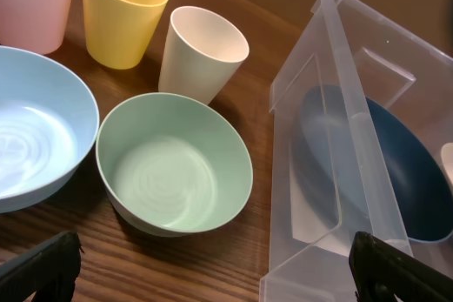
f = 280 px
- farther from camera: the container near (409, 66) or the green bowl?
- The container
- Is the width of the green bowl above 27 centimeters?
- No
